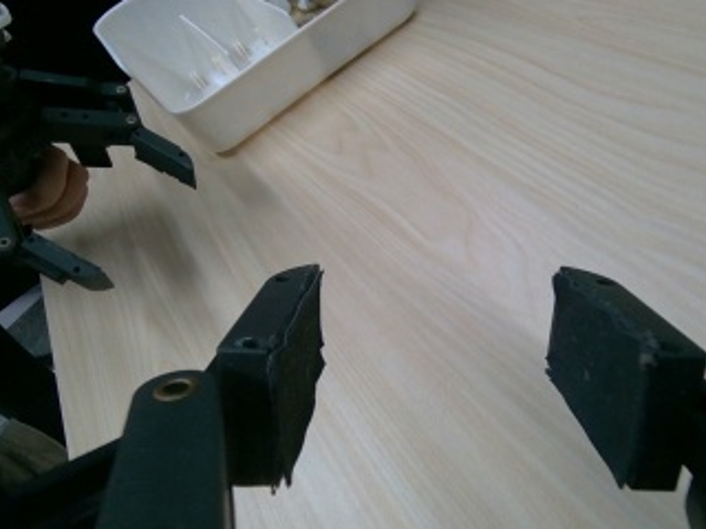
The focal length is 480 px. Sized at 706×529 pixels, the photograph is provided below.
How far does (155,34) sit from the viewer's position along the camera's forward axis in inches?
16.90

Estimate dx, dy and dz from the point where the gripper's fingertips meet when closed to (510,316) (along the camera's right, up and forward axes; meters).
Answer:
(0.055, -0.015, 0.105)

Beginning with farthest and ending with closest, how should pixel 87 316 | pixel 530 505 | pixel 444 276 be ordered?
pixel 87 316 → pixel 444 276 → pixel 530 505

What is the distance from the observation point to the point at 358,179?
0.31 meters

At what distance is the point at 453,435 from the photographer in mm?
197

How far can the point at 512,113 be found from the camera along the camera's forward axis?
0.943ft

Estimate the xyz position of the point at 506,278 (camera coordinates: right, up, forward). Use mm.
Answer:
(75, -7, 228)

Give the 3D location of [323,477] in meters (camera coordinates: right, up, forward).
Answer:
(-0.013, -0.093, 0.210)

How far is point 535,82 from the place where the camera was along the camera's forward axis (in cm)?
29.6

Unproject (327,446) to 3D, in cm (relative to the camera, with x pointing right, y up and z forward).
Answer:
(-1.1, -8.2, 21.8)

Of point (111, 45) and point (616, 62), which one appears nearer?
point (616, 62)

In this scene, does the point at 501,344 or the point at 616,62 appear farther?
the point at 616,62

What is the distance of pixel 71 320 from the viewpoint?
0.35 m

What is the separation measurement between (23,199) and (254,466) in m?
0.30

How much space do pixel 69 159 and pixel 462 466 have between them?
30.2cm

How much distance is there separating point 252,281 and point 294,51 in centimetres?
17.8

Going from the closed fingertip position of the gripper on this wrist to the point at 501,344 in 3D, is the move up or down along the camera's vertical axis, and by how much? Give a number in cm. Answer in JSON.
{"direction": "down", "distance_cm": 2.8}

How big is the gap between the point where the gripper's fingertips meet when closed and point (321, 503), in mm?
136

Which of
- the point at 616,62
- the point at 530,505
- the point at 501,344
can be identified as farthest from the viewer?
the point at 616,62

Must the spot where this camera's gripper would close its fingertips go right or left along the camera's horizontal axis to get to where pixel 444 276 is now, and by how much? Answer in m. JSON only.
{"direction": "right", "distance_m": 0.030}

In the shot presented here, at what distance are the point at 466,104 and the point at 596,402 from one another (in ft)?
0.87

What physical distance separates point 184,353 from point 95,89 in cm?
15.8

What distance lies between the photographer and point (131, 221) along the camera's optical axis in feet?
1.28

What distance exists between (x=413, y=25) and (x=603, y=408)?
0.38 metres

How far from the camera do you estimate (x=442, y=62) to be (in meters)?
0.35

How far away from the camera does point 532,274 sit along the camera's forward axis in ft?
0.73

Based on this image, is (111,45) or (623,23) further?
(111,45)
